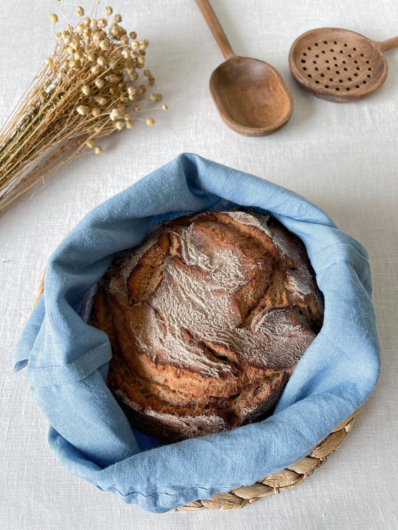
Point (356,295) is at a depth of 58 cm.
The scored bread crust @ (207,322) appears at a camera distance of 59 cm.
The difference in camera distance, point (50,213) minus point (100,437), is 22 cm.
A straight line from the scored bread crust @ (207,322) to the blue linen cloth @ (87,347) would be 10 cm long.
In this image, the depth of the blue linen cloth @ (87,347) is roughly 57 cm.
